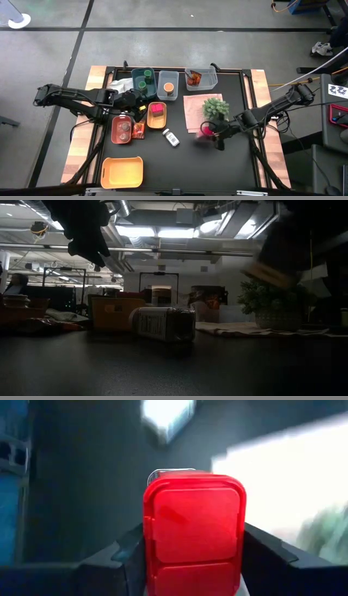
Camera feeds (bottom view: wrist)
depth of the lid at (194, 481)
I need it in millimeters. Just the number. 76
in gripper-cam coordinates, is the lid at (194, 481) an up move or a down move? up
